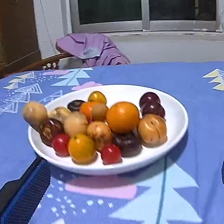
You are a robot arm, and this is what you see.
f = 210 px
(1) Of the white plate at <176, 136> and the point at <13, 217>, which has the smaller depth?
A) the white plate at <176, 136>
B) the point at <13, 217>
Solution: B
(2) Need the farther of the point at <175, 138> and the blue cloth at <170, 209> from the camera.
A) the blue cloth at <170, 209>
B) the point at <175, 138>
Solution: B
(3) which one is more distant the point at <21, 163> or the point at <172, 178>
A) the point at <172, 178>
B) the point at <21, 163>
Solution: B
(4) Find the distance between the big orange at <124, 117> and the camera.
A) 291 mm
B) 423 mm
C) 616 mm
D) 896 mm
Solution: A
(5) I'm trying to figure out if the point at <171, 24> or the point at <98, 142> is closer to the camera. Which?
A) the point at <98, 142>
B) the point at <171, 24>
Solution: A
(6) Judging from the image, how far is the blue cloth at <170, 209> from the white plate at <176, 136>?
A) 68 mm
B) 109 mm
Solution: B
